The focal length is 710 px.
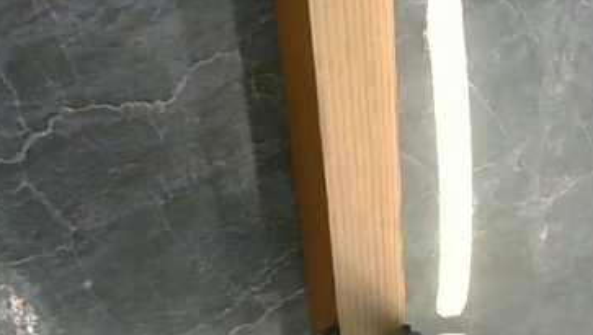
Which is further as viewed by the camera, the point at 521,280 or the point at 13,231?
the point at 521,280

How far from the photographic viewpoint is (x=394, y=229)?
136 mm

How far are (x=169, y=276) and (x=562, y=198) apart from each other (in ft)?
0.320

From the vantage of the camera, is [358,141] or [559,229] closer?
[358,141]

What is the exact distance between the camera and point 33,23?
0.409 feet

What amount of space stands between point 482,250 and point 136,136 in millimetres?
86

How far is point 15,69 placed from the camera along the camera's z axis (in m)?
0.126

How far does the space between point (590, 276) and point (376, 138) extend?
0.303 ft

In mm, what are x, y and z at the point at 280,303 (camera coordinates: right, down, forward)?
(-3, 30, 156)

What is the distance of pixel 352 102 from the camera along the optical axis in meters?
0.126

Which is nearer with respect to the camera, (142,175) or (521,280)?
(142,175)

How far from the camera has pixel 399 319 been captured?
0.467ft

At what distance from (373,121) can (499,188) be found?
52 millimetres

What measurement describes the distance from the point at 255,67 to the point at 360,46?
0.078 ft

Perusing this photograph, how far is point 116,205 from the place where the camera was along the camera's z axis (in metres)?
0.138

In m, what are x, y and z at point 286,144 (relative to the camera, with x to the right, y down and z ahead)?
(-0.002, -0.004, 0.145)

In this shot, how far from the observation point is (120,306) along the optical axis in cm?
14.4

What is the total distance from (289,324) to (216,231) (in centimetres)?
3.0

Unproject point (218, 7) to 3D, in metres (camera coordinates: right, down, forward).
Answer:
(-0.013, -0.028, 0.133)

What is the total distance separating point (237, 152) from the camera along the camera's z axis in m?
0.142

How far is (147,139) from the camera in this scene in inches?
5.35
